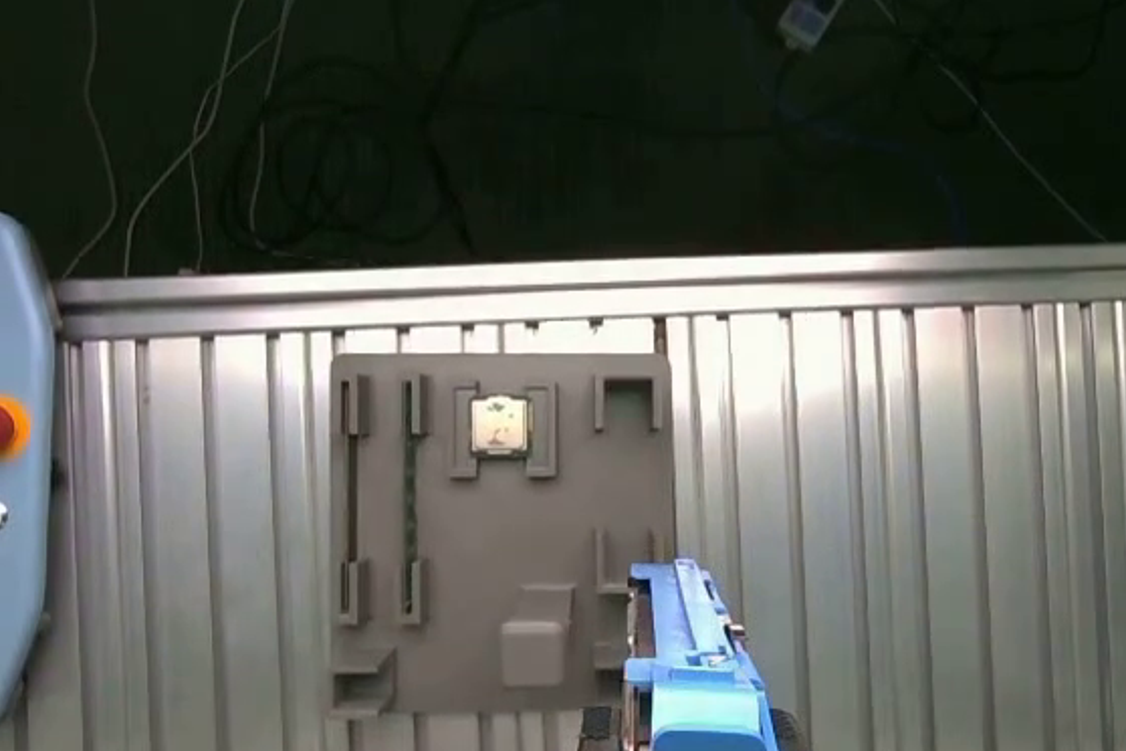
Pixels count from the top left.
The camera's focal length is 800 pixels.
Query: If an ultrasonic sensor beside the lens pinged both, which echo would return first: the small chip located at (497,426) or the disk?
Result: the disk
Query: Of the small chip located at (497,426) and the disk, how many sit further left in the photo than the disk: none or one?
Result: one
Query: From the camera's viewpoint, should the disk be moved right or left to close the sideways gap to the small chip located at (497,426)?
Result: left
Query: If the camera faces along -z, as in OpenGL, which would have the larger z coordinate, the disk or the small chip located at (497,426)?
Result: the disk
